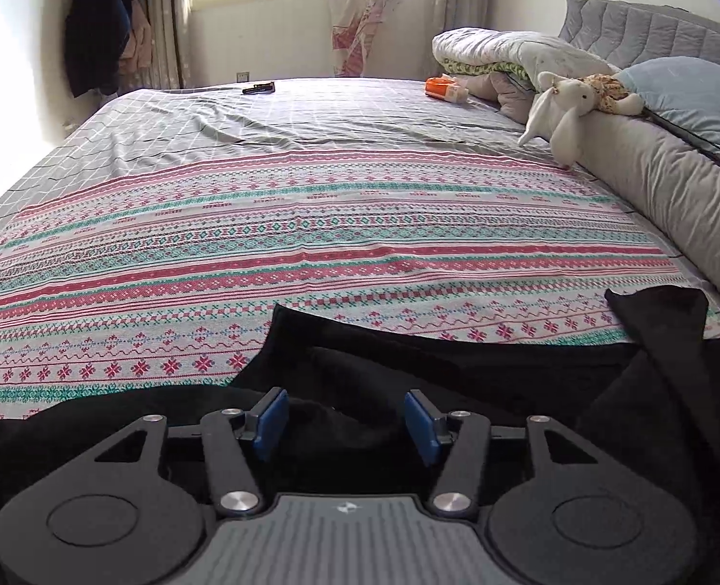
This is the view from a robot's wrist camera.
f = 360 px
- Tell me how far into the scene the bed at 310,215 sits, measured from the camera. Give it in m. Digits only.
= 0.417
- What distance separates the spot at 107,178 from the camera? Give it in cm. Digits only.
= 52.9
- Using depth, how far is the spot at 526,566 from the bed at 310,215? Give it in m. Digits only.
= 0.409
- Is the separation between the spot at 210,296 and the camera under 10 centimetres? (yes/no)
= No.
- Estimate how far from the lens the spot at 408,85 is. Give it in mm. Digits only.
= 1219
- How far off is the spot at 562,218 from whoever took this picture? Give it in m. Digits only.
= 0.475
